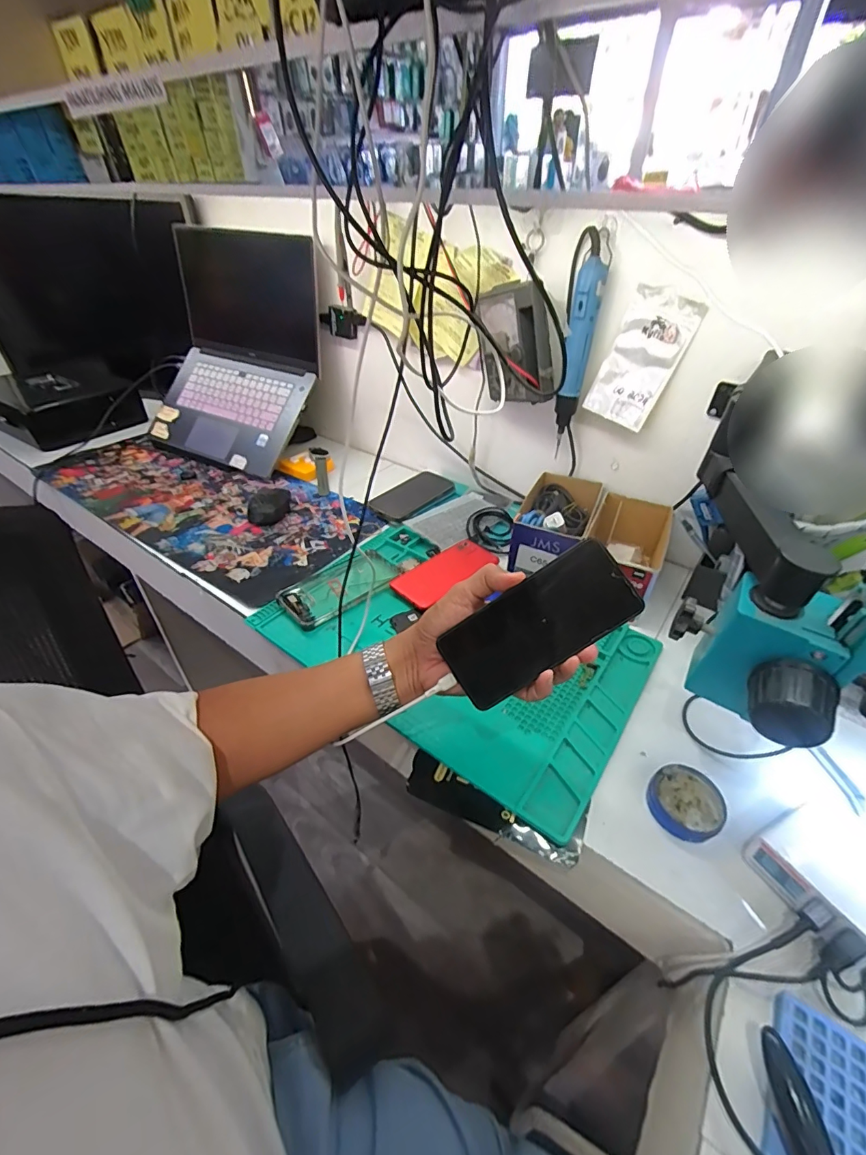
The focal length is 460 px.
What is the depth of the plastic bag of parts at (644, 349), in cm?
61.6
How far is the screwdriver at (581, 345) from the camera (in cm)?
63.6
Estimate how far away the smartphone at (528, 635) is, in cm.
37.8
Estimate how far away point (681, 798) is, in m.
0.42
